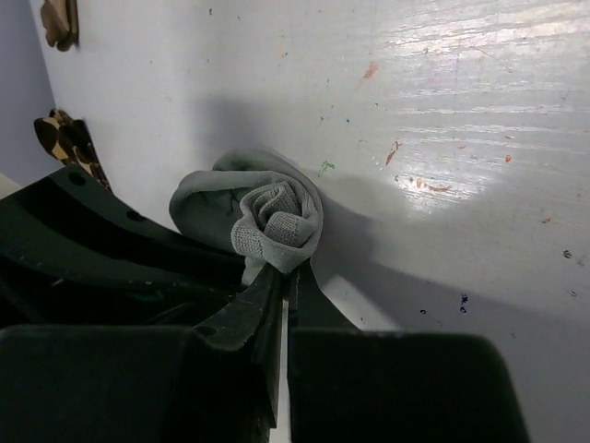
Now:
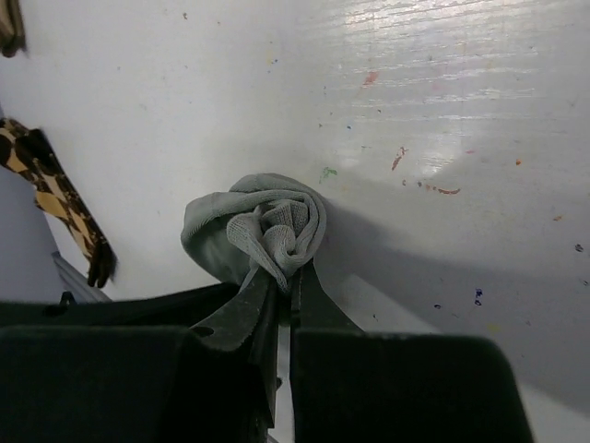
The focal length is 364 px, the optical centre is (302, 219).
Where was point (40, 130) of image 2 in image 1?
[82, 121]
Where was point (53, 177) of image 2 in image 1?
[89, 165]
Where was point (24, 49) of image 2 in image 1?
[76, 44]
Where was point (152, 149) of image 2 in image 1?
[173, 140]
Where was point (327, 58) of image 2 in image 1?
[332, 51]
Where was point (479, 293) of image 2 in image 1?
[465, 299]
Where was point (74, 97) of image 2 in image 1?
[112, 89]
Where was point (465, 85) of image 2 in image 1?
[458, 78]
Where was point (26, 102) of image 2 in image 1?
[73, 94]
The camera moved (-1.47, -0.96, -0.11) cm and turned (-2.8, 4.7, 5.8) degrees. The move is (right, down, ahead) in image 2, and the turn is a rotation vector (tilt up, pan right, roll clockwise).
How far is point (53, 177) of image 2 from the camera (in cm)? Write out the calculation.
Match in image 1: (89, 165)
Lens distortion: small
With the camera's turn undone = (89, 165) rotated by (2.8, -4.7, -5.8) degrees = (39, 168)
Shift in x = 39 - 53 = -14 px
Pixels from centre = 39 - 302 = -263 px
Depth = (focal length * move right - pixels from centre * move ahead) / shift = (364 * (-1.47) - (-263) * (-0.11)) / (-14) = (-535.08 - 28.93) / (-14) = -564.01 / (-14) = 40.3 cm
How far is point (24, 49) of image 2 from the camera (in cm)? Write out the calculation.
Match in image 1: (76, 44)
Lens distortion: small
With the camera's turn undone = (76, 44) rotated by (2.8, -4.7, -5.8) degrees = (7, 38)
Shift in x = 7 - 24 = -17 px
Pixels from centre = 7 - 302 = -295 px
Depth = (focal length * move right - pixels from centre * move ahead) / shift = (364 * (-1.47) - (-295) * (-0.11)) / (-17) = (-535.08 - 32.45) / (-17) = -567.53 / (-17) = 33.4 cm
